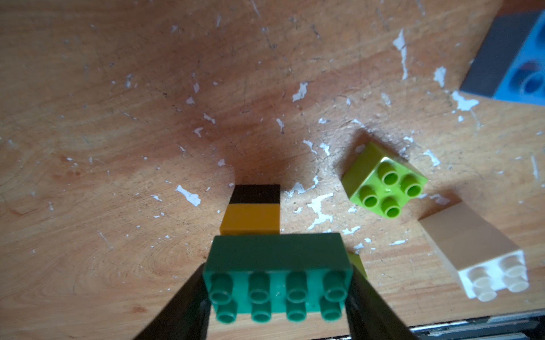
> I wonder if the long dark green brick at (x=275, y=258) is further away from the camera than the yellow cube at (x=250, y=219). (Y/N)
N.
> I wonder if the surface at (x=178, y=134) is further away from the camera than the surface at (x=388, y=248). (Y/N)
N.
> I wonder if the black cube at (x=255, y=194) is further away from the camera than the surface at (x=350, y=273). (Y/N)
Y.
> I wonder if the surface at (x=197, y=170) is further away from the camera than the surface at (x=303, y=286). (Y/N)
Y.
